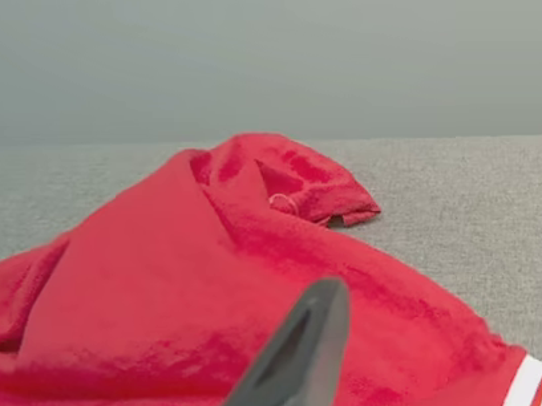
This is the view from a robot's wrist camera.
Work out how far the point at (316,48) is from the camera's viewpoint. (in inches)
25.3 inches.

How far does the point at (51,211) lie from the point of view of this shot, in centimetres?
42.4 centimetres.

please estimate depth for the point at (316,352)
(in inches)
3.6 inches.

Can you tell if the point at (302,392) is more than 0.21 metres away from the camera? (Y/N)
N.

